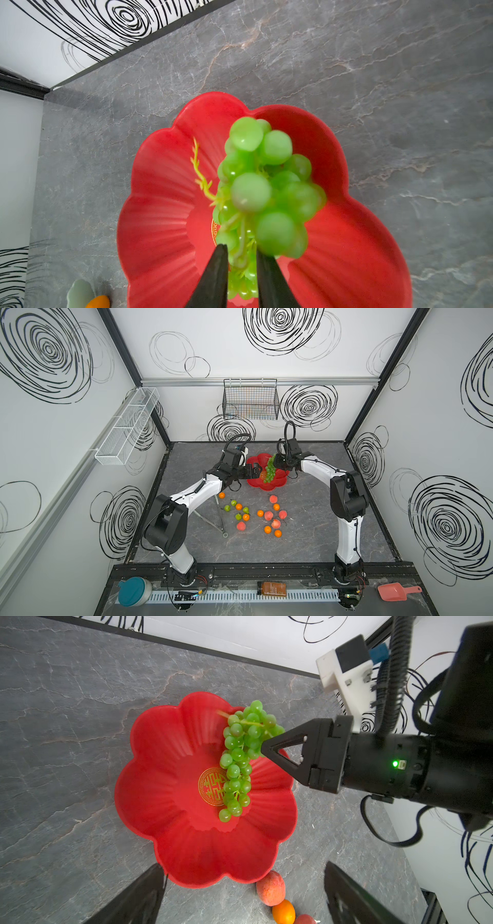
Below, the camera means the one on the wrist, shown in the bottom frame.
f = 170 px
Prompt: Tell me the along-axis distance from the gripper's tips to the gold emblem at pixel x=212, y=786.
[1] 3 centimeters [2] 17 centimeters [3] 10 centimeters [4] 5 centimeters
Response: 2

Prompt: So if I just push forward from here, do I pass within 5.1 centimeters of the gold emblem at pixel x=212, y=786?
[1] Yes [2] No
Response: 2

